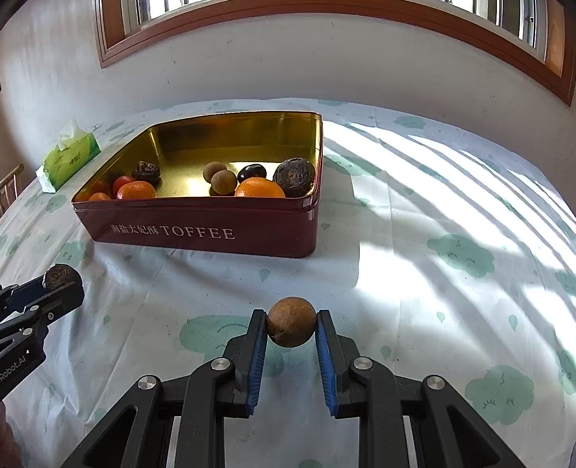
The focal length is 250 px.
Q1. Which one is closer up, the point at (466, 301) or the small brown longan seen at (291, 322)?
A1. The small brown longan seen at (291, 322).

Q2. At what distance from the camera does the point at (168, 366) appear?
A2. Roughly 11.8 cm.

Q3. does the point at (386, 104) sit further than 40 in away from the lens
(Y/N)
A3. N.

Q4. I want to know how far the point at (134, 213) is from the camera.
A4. Roughly 16.2 cm.

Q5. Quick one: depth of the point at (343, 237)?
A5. Roughly 18.7 cm.

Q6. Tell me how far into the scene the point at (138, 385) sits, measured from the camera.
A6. Roughly 5.8 cm.

